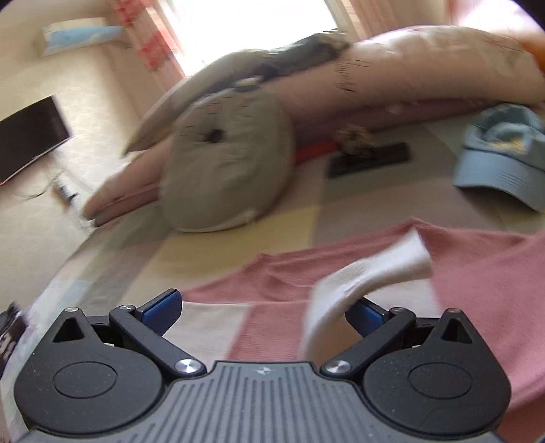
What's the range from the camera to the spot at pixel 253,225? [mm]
about 418 millimeters
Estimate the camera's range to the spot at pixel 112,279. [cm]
about 50.8 centimeters
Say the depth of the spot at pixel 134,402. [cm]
about 4.0 centimeters
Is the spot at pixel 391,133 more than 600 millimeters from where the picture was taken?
no
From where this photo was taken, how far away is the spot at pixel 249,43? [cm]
about 188.0 centimeters
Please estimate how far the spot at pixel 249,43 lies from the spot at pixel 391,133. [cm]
about 214.6 centimeters
